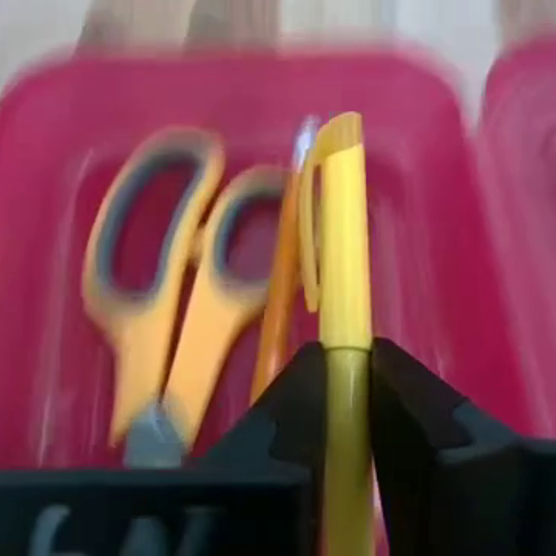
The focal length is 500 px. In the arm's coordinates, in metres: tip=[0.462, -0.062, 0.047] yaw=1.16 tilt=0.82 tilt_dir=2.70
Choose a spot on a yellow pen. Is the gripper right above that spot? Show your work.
Yellow pen: at (343, 232)
Spot straight below the gripper: (327, 365)
Offset right in the image ≈ 0.003 m
Offset up in the image ≈ 0.024 m
Image right, in the arm's axes = (cos(yaw), sin(yaw)) = (cos(1.16), sin(1.16)) = (0.399, 0.917)
Image up, in the arm's axes = (-sin(yaw), cos(yaw)) = (-0.917, 0.399)
Move = offset right × image right + offset up × image up = 0.003 × (0.399, 0.917) + 0.024 × (-0.917, 0.399) = (-0.021, 0.012) m
Goal = tip + move = (0.462, -0.062) + (-0.021, 0.012) = (0.441, -0.050) m
Distance to move = √((-0.021)² + 0.012²) = 0.024 m
Lined up (within 0.02 m)? 0.024 ≥ 0.02, so no
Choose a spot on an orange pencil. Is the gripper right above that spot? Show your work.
Orange pencil: at (280, 294)
Spot straight below the gripper: (327, 365)
Offset right in the image ≈ -0.009 m
Offset up in the image ≈ 0.028 m
Image right, in the arm's axes = (cos(yaw), sin(yaw)) = (cos(1.16), sin(1.16)) = (0.399, 0.917)
Image up, in the arm's axes = (-sin(yaw), cos(yaw)) = (-0.917, 0.399)
Move = offset right × image right + offset up × image up = -0.009 × (0.399, 0.917) + 0.028 × (-0.917, 0.399) = (-0.029, 0.003) m
Goal = tip + move = (0.462, -0.062) + (-0.029, 0.003) = (0.433, -0.059) m
Distance to move = √((-0.029)² + 0.003²) = 0.029 m
Lined up (within 0.02 m)? 0.029 ≥ 0.02, so no
